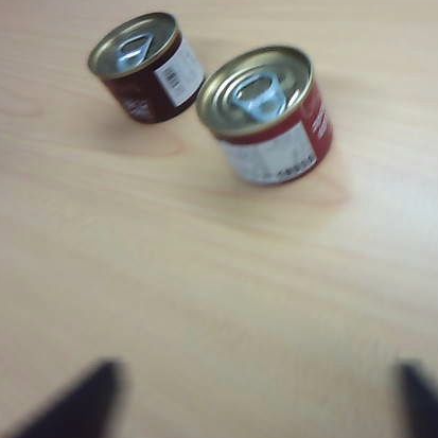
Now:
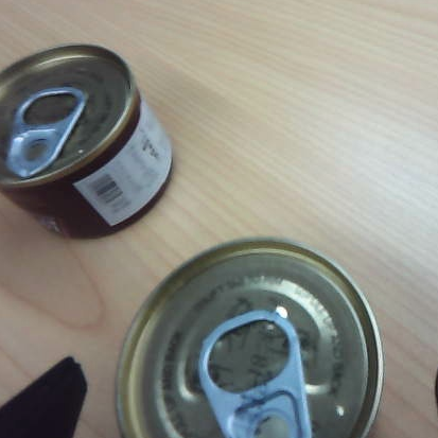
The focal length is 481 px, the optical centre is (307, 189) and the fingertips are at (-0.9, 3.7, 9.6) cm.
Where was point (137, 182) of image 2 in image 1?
[187, 77]
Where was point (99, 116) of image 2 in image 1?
[160, 40]
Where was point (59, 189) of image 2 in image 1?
[147, 77]
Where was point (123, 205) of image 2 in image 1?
[181, 91]
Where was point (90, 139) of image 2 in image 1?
[158, 48]
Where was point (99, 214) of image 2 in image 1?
[168, 96]
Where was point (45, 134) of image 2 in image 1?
[134, 54]
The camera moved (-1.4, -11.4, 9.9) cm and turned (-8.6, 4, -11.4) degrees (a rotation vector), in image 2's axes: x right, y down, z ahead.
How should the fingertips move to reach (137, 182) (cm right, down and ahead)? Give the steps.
Match in image 1: (187, 77)
Lens distortion: small
Corrected for the turn = (187, 77) rotated by (8.6, -4, 11.4) degrees = (177, -32)
Shift in y = -32 − 182 = -214 px
Pixels from centre = -32 − 189 = -221 px
Depth = (focal length × move down − pixels from centre × move ahead) / shift = (481 × (-11.4) − (-221) × 9.9) / (-214) = (-5483.4 − (-2187.9)) / (-214) = -3295.5 / (-214) = 15.4 cm
Right of the camera = (x − centre x) × depth / focal length = (137 − 307) × 15.4 / 481 = -5.4 cm
Down from the camera = (y − centre y) × depth / focal length = (182 − 189) × 15.4 / 481 = -0.2 cm
Offset = (right, down, depth) − fingertips = (-5.4, -0.2, 15.4) − (-0.9, 3.7, 9.6) = (-4.5, -3.9, 5.8) cm
Is that point where the fingertips would close? no
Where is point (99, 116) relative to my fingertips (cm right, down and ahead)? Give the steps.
Match in image 1: (160, 40)
Lens distortion: small
Corrected for the turn = (160, 40) rotated by (8.6, -4, 11.4) degrees = (155, -81)
Shift in y = -81 − 116 = -197 px
Pixels from centre = -81 − 189 = -270 px
Depth = (focal length × move down − pixels from centre × move ahead) / shift = (481 × (-11.4) − (-270) × 9.9) / (-197) = (-5483.4 − (-2673)) / (-197) = -2810.4 / (-197) = 14.3 cm
Right of the camera = (x − centre x) × depth / focal length = (99 − 307) × 14.3 / 481 = -6.2 cm
Down from the camera = (y − centre y) × depth / focal length = (116 − 189) × 14.3 / 481 = -2.2 cm
Offset = (right, down, depth) − fingertips = (-6.2, -2.2, 14.3) − (-0.9, 3.7, 9.6) = (-5.3, -5.9, 4.7) cm
Is that point where the fingertips would close? no
